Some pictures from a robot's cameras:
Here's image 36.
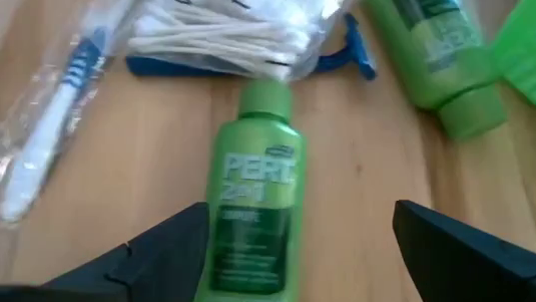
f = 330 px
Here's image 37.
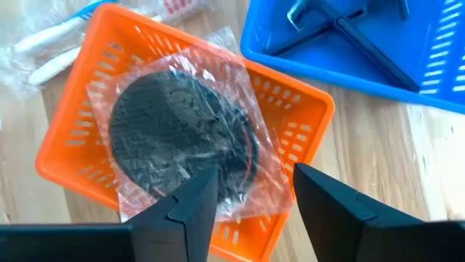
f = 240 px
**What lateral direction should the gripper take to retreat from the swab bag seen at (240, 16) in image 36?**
Right.

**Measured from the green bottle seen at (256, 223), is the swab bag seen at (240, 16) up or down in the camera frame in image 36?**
Up.

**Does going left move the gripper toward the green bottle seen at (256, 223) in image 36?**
Yes.

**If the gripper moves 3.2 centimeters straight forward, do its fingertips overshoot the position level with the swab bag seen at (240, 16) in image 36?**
No.

